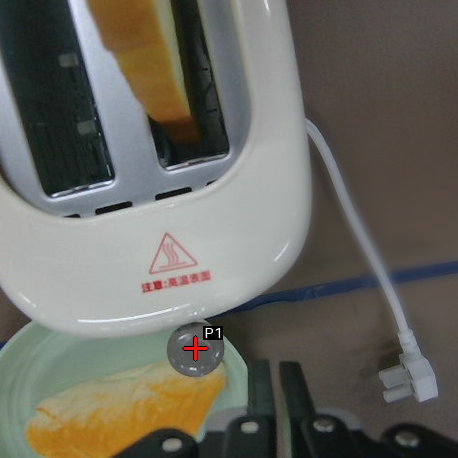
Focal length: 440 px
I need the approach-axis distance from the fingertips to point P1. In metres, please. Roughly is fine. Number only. 0.03
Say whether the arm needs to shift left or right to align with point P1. left
